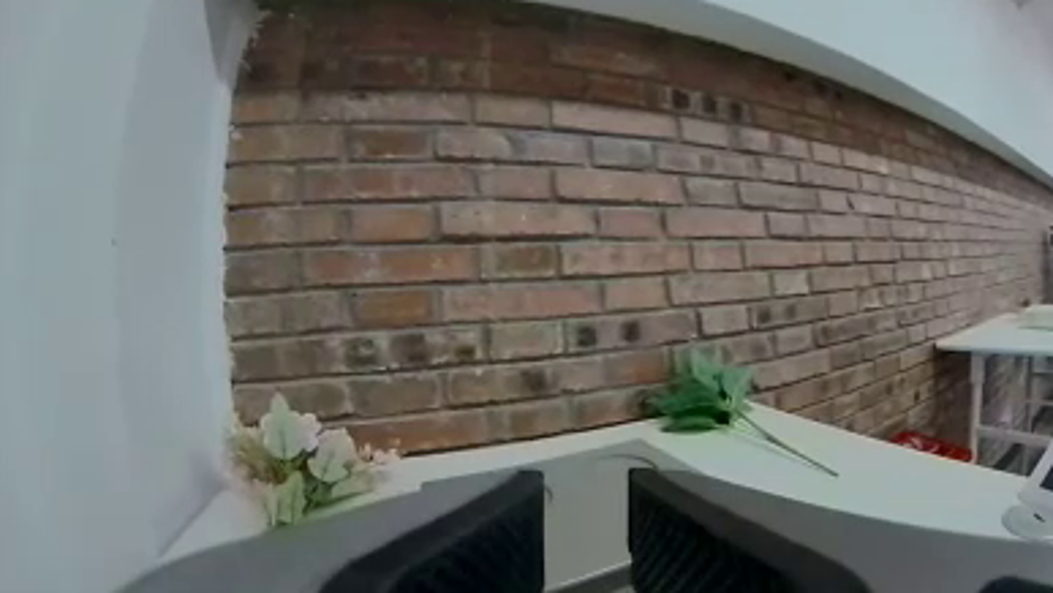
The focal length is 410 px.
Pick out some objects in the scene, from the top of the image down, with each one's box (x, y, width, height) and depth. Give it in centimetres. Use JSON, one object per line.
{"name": "green leafy stem", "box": [648, 348, 190, 128], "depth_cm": 57.8}
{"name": "white flower bouquet", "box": [229, 394, 168, 134], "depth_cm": 35.2}
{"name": "white table", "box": [161, 405, 857, 183], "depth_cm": 36.2}

